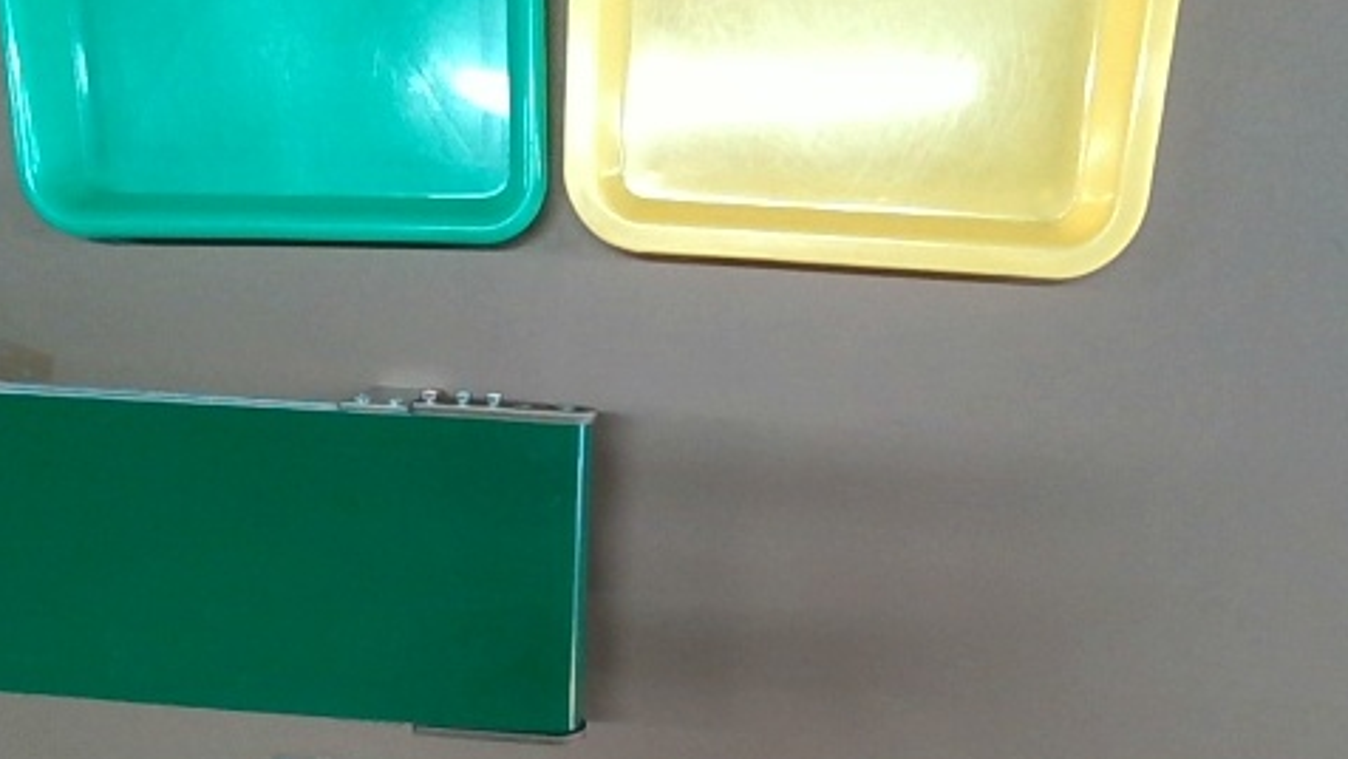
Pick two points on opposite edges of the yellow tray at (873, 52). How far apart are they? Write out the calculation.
Actual size ≈ 26.8 cm
Opposite edges: (567, 65), (1171, 65)
Apparent size = 1171 - 567 = 604 px
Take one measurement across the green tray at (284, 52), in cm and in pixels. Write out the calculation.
Actual size ≈ 25.2 cm
Opposite edges: (1, 48), (545, 48)
Apparent size = 545 - 1 = 544 px
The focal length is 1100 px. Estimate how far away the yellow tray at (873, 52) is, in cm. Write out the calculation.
Distance from the camera = focal length × actual size / apparent size = 1100 × 26.8 / 604 = 48.8 cm
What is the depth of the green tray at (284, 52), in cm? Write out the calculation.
Distance from the camera = focal length × actual size / apparent size = 1100 × 25.2 / 544 = 51.0 cm
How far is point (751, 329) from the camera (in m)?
0.539
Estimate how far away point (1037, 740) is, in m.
0.586
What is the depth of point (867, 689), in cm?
58.4
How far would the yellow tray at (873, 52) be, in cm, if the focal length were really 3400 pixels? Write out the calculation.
Distance from the camera = focal length × actual size / apparent size = 3400 × 26.8 / 604 = 150.9 cm
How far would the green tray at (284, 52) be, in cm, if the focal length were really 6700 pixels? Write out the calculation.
Distance from the camera = focal length × actual size / apparent size = 6700 × 25.2 / 544 = 310.4 cm
